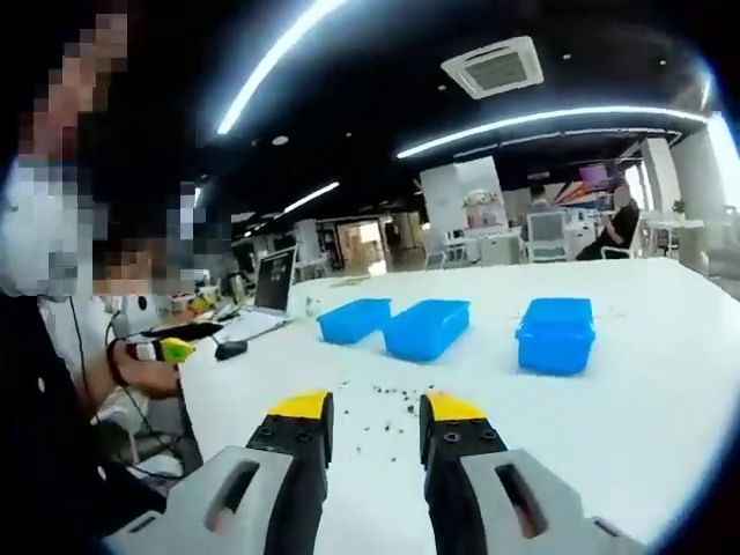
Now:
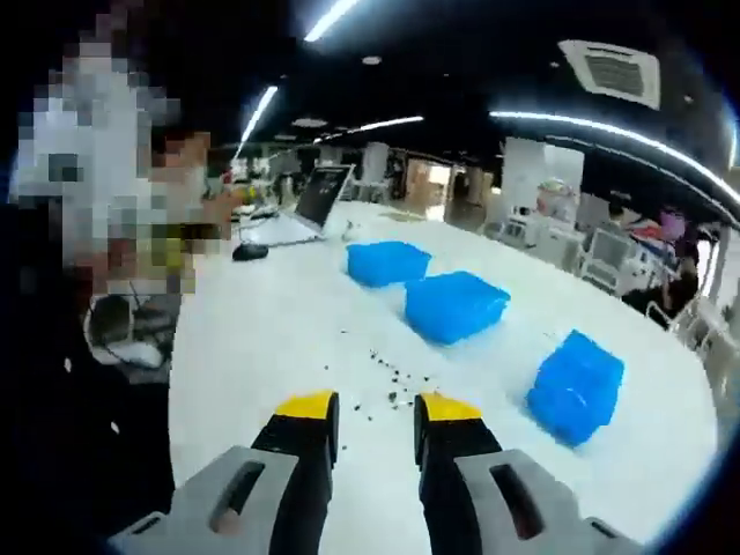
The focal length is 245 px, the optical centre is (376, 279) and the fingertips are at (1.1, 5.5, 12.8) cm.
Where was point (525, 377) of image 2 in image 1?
[510, 351]
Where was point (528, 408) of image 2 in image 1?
[523, 368]
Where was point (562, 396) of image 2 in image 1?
[547, 347]
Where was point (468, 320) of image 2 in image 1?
[443, 334]
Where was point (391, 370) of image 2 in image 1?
[397, 393]
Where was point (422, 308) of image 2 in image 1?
[401, 340]
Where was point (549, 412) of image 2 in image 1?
[542, 363]
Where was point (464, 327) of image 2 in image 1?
[442, 341]
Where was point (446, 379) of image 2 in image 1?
[446, 381]
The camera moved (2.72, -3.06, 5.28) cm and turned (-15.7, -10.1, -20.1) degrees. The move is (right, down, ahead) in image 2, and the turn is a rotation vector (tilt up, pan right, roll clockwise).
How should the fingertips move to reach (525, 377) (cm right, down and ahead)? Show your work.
Same point in image 1: (510, 351)
Lens distortion: significant, but it mostly cancels in the depth
Without the rotation = (510, 351) rotated by (15.7, 10.1, 20.1) degrees = (536, 337)
Shift in y = 337 - 377 = -40 px
Pixels from centre = 337 - 279 = 58 px
Depth = (focal length * move down - pixels from centre * move ahead) / shift = (245 * (-3.06) - 58 * 5.28) / (-40) = (-749.7 - 306.24) / (-40) = -1055.94 / (-40) = 26.4 cm
Right of the camera ≈ 20.0 cm
Down from the camera ≈ 13.2 cm
From the fingertips = (right, down, depth) - fingertips = (20.0, 13.2, 26.4) - (1.1, 5.5, 12.8) = (18.9, 7.7, 13.6) cm
Would closing now pinch that exact spot? no
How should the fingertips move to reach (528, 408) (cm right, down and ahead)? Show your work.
Same point in image 1: (523, 368)
Lens distortion: too large to triangulate
Depth by eye ≈ 22.5 cm
Right of the camera ≈ 18.7 cm
Down from the camera ≈ 15.8 cm
From the fingertips = (right, down, depth) - fingertips = (18.7, 15.8, 22.5) - (1.1, 5.5, 12.8) = (17.6, 10.3, 9.7) cm
Would closing now pinch that exact spot? no
